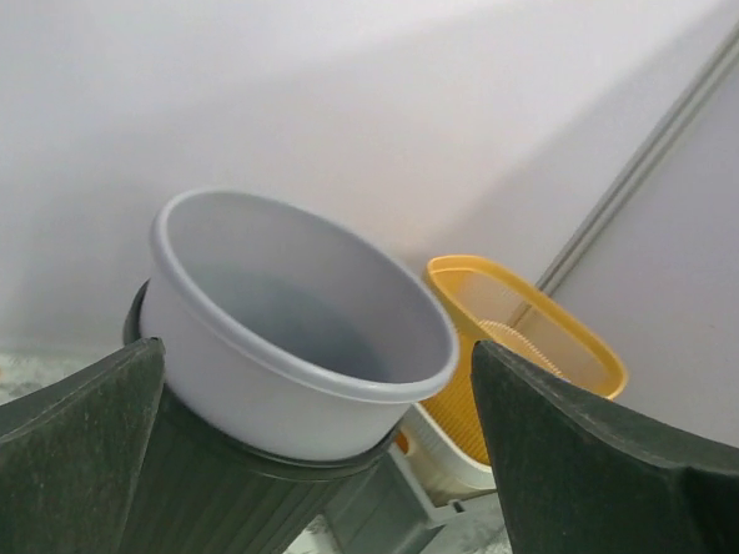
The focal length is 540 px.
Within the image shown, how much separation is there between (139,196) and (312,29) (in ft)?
0.888

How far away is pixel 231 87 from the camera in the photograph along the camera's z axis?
576mm

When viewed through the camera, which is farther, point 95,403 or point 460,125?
point 460,125

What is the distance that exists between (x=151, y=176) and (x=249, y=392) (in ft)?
1.243

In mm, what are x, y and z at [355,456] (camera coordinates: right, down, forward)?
(-11, 125, 374)

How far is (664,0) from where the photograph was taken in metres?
0.790

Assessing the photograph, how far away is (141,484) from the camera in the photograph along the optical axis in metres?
0.373

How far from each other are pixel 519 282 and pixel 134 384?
716mm

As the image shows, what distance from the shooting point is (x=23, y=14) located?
452mm

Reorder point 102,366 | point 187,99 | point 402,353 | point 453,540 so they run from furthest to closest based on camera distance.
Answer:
point 453,540 > point 187,99 > point 402,353 > point 102,366

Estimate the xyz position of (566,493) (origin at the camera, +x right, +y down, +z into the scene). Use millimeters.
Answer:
(34, 37, 95)

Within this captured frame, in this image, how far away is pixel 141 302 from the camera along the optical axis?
1.281 ft

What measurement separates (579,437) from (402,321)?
1.296ft

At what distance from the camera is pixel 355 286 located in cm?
51.7

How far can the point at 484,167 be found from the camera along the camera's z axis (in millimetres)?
823

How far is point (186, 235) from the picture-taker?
1.383ft

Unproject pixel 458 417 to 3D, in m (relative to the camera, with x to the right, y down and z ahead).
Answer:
(0.096, 0.154, 0.597)

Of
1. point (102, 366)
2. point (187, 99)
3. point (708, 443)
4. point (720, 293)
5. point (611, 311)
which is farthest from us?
point (611, 311)

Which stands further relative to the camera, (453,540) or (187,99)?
(453,540)

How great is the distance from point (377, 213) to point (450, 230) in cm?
14.7

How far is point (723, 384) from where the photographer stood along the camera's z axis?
2.681 ft

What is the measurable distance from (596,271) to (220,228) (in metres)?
0.762
